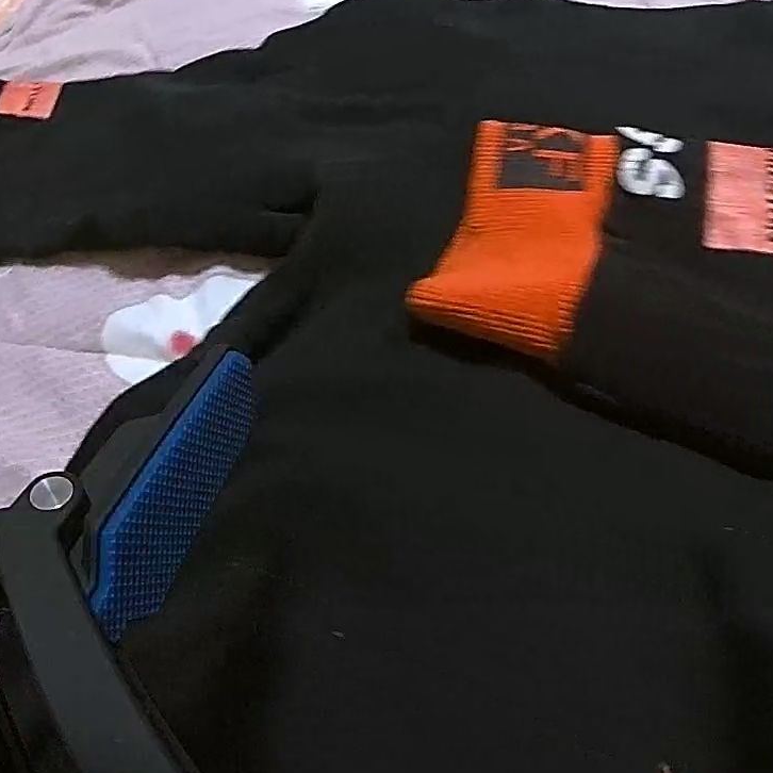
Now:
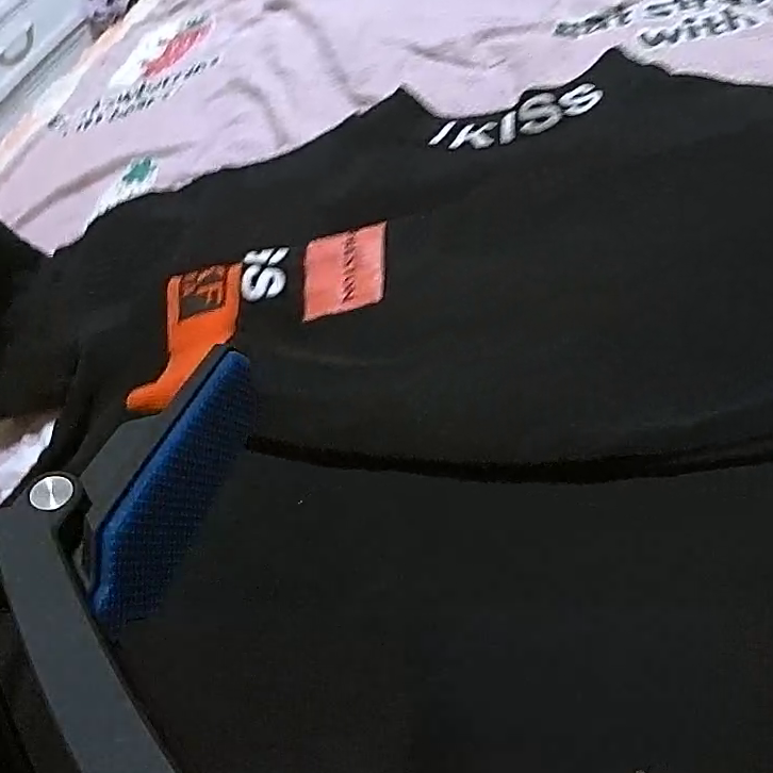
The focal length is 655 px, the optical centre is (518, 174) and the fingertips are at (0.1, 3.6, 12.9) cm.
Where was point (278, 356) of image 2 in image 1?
[661, 279]
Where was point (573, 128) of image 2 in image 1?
out of view
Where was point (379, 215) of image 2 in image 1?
out of view
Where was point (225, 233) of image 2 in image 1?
[565, 85]
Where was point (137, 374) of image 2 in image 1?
[425, 245]
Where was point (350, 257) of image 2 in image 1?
out of view
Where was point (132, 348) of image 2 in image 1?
[414, 202]
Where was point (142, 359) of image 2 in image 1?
[431, 223]
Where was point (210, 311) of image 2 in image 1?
[559, 189]
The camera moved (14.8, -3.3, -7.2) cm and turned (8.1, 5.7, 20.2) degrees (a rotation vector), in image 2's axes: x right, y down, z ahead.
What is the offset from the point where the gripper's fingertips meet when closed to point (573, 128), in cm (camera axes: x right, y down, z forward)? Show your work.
Match in image 1: out of view, so can't triangulate
Depth ≈ 32.1 cm
Right of the camera = (x - centre x) · depth / focal length = (573 - 518) · 32.1 / 655 = 2.7 cm
Down from the camera = (y - centre y) · depth / focal length = (128 - 174) · 32.1 / 655 = -2.3 cm
Offset = (right, down, depth) - fingertips = (2.7, -2.3, 32.1) - (0.1, 3.6, 12.9) = (2.6, -5.9, 19.2) cm
Is that point where the fingertips would close? no
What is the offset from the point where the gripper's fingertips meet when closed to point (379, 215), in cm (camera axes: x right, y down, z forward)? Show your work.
Match in image 1: out of view, so can't triangulate
Depth ≈ 31.3 cm
Right of the camera ≈ -6.8 cm
Down from the camera ≈ 2.0 cm
Offset = (right, down, depth) - fingertips = (-6.8, 2.0, 31.3) - (0.1, 3.6, 12.9) = (-6.9, -1.6, 18.4) cm
Is that point where the fingertips would close? no
